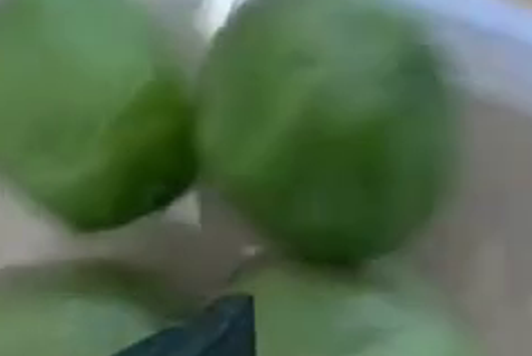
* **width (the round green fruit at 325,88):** 0.050 meters
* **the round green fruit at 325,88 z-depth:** 0.119 meters
